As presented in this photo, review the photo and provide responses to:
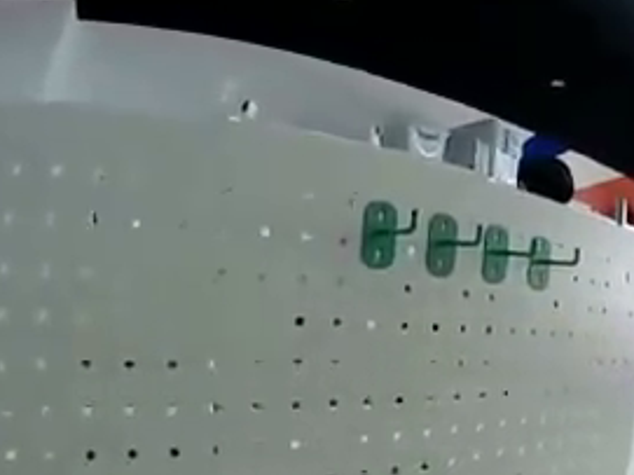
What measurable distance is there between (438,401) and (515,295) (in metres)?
0.109

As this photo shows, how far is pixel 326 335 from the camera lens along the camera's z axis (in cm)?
30.8

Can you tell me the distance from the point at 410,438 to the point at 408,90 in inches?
126.61

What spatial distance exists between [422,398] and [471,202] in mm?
150

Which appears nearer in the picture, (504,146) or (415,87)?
(504,146)

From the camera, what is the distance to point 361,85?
10.322 ft

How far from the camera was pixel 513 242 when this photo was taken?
1.227 ft

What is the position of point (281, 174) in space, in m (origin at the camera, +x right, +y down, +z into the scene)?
(-0.022, -0.039, 0.304)

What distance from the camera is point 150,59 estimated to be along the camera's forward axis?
105.18 inches

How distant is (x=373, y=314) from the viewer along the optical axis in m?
0.321

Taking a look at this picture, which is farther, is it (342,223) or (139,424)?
(342,223)

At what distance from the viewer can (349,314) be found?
315mm

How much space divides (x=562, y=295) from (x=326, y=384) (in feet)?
0.761

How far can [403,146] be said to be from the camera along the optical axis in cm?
289.7

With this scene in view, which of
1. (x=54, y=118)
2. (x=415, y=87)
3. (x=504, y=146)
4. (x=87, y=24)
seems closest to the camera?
(x=54, y=118)

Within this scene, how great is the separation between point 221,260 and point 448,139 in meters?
2.948

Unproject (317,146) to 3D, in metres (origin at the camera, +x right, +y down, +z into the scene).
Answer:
(-0.002, -0.058, 0.314)

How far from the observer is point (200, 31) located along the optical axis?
282.4 centimetres

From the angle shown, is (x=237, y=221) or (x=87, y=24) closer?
(x=237, y=221)

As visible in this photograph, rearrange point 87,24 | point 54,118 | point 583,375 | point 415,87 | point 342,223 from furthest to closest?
point 415,87
point 87,24
point 583,375
point 342,223
point 54,118

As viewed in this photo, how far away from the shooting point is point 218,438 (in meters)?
0.275

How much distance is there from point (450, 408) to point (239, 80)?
2.789m

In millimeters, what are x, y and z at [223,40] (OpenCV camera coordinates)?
(-621, -1205, 2842)
